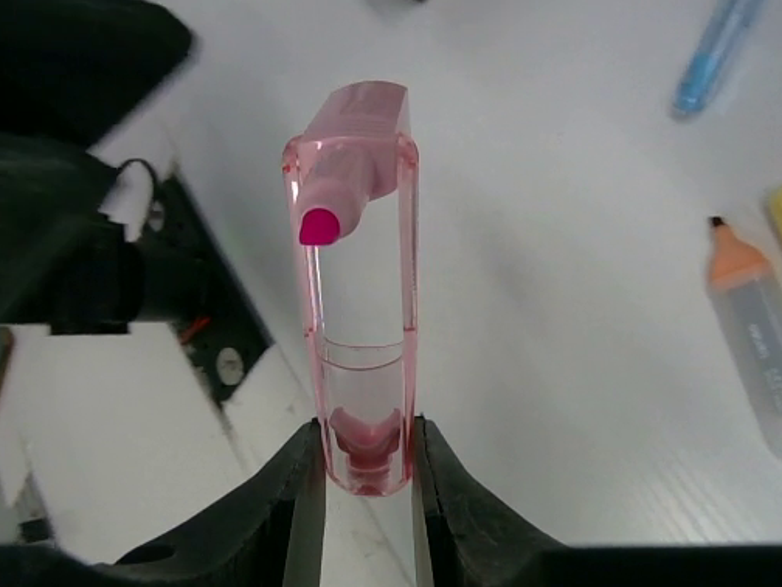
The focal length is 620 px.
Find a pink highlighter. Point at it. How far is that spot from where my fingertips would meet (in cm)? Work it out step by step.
Where the fingertips would meet: at (371, 431), depth: about 14.9 cm
Pink highlighter: at (352, 157), depth: about 12.0 cm
Forward = object depth - fingertip depth = 12.0 - 14.9 = -2.9 cm
Right of the fingertips: about -0.3 cm
Down from the fingertips: about -5.7 cm
Distance = sqrt(forward^2 + right^2 + down^2) = sqrt((-2.9)^2 + (-0.3)^2 + (-5.7)^2) = 6.4 cm
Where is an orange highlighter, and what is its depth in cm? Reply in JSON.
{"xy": [778, 370], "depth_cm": 23.6}
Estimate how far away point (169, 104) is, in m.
0.53
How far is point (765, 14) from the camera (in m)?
0.24
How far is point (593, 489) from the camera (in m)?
0.30
